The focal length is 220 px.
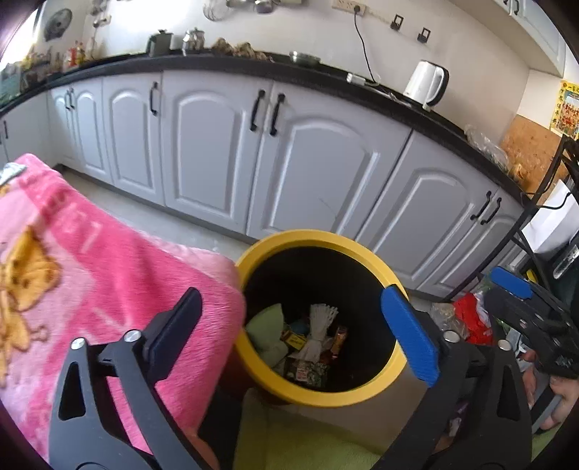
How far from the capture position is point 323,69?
81.3cm

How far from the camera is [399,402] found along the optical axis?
0.497 meters

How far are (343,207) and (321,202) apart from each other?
74mm

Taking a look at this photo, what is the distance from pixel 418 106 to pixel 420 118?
39.6cm

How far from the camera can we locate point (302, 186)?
2.257 feet

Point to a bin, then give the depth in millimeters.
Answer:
(362, 392), 192 millimeters

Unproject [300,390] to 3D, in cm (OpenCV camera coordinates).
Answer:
(1.2, 16.6, 18.7)

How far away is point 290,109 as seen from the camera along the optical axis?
539mm

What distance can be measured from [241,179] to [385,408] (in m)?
0.902

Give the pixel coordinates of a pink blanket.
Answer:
(90, 260)

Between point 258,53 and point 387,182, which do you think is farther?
point 258,53

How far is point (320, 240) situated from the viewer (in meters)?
0.367

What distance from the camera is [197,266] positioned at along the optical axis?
21.7cm

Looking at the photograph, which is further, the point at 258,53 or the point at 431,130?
the point at 258,53

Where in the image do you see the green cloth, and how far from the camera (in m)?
(264, 327), 0.347 m

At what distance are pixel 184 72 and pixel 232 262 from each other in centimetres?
63.9

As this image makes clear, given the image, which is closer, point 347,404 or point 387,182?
point 347,404

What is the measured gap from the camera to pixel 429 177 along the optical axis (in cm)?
55.6

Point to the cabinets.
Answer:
(318, 170)

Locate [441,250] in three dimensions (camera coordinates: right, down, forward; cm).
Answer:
(58.2, 8.0, 70.8)

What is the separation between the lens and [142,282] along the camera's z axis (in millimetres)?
174
